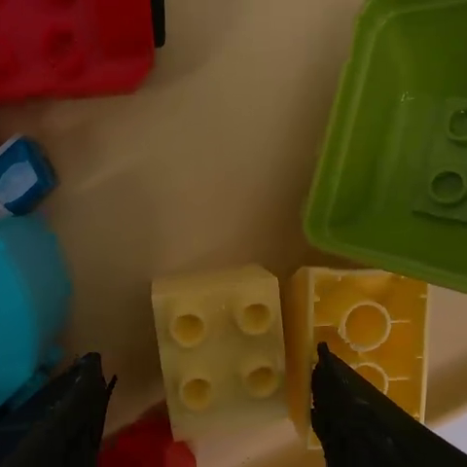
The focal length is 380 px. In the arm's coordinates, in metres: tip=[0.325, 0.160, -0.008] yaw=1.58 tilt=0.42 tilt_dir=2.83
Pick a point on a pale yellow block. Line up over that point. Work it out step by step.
Pale yellow block: at (221, 344)
Where the gripper would land: (205, 370)
Error right in the image: about 0.004 m
Error up in the image: about 0.007 m
Image right, in the arm's axes = (cos(yaw), sin(yaw)) = (cos(1.58), sin(1.58)) = (-0.009, 1.000)
Image up, in the arm's axes = (-sin(yaw), cos(yaw)) = (-1.000, -0.009)
Move = error right * image right + error up * image up = 0.004 * (-0.009, 1.000) + 0.007 * (-1.000, -0.009) = (-0.007, 0.004) m
Goal = tip + move = (0.325, 0.160) + (-0.007, 0.004) = (0.318, 0.164) m
Length of the move = sqrt((-0.007)^2 + 0.004^2) = 0.008 m
Lined up before the move (within 0.02 m)? 0.008 < 0.02, so yes
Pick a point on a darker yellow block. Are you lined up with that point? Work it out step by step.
Darker yellow block: at (411, 332)
Where the gripper would land: (205, 370)
Error right in the image: about 0.056 m
Error up in the image: about 0.007 m
Image right, in the arm's axes = (cos(yaw), sin(yaw)) = (cos(1.58), sin(1.58)) = (-0.009, 1.000)
Image up, in the arm's axes = (-sin(yaw), cos(yaw)) = (-1.000, -0.009)
Move = error right * image right + error up * image up = 0.056 * (-0.009, 1.000) + 0.007 * (-1.000, -0.009) = (-0.008, 0.056) m
Goal = tip + move = (0.325, 0.160) + (-0.008, 0.056) = (0.317, 0.216) m
Length of the move = sqrt((-0.008)^2 + 0.056^2) = 0.057 m
Lined up (within 0.02 m)? 0.057 >= 0.02, so no
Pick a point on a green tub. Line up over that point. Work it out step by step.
Green tub: at (430, 215)
Where the gripper would land: (205, 370)
Error right in the image: about 0.063 m
Error up in the image: about 0.039 m
Image right, in the arm's axes = (cos(yaw), sin(yaw)) = (cos(1.58), sin(1.58)) = (-0.009, 1.000)
Image up, in the arm's axes = (-sin(yaw), cos(yaw)) = (-1.000, -0.009)
Move = error right * image right + error up * image up = 0.063 * (-0.009, 1.000) + 0.039 * (-1.000, -0.009) = (-0.040, 0.063) m
Goal = tip + move = (0.325, 0.160) + (-0.040, 0.063) = (0.285, 0.223) m
Length of the move = sqrt((-0.040)^2 + 0.063^2) = 0.075 m
Lined up before the move (within 0.02 m)? 0.075 >= 0.02, so no
